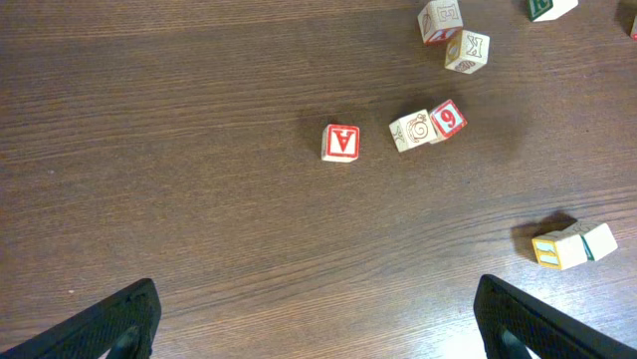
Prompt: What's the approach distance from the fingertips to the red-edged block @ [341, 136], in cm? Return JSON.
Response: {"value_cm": 21.3}

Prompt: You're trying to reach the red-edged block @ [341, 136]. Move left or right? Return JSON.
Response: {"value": "right"}

